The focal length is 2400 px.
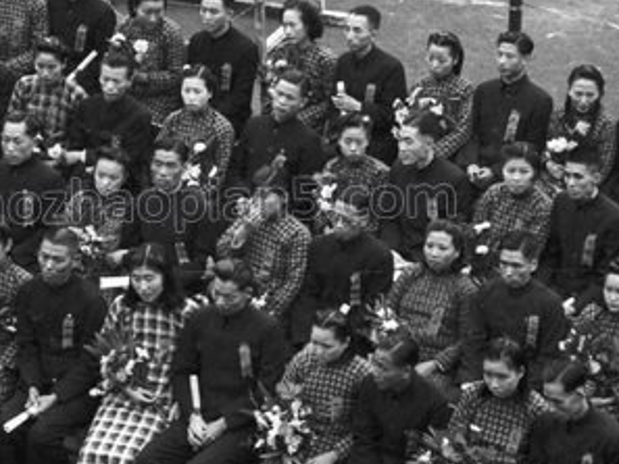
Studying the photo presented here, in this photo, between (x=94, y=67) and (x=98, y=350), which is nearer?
(x=98, y=350)

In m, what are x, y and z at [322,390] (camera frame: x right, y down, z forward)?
(0.07, 0.90, 13.59)

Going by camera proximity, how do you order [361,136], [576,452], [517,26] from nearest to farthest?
[576,452] → [361,136] → [517,26]

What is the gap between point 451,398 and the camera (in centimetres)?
1397

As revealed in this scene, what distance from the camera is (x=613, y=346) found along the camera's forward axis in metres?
13.8

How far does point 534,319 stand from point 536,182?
1625mm

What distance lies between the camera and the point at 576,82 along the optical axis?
15.6 m

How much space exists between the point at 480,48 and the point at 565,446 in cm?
643

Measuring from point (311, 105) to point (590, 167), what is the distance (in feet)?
8.70

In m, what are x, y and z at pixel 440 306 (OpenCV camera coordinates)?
(0.77, 0.44, 14.18)

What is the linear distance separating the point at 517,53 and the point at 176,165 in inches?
95.3

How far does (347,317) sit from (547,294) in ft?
3.81

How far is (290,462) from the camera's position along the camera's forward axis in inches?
532

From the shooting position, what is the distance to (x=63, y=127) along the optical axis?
1667 cm

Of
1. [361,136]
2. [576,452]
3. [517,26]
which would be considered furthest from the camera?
[517,26]

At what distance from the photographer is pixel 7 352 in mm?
14485

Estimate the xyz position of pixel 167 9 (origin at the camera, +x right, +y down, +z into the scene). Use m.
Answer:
(-1.17, -1.85, 19.78)

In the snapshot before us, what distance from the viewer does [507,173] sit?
583 inches

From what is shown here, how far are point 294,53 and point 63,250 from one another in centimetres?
308

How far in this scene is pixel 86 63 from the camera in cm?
1726

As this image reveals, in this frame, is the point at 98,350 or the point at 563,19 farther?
the point at 563,19

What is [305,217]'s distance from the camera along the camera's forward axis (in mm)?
15849

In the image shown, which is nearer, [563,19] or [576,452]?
[576,452]
